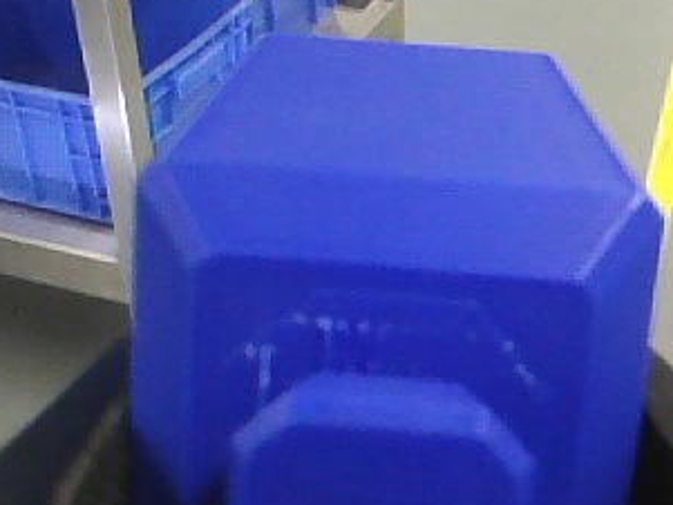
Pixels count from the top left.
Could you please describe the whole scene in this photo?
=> A blue object with flat faces and bevelled edges fills much of the view, with a smaller raised block shape at its front. Behind it on the left, blue plastic bins sit on a metal rack, and a pale plain surface lies to the right. Dark, blurry shapes appear at the lower left and right edges, and a bit of yellow shows at the right.
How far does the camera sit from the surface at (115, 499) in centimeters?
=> 9.8
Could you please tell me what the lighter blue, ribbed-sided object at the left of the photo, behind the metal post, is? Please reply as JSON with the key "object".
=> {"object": "plastic storage bin"}
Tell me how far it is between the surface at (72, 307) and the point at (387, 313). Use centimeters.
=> 174.6
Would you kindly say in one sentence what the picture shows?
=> The picture shows a close-up of a blue, bevelled, block-like object in front of a metal rack holding blue plastic bins.
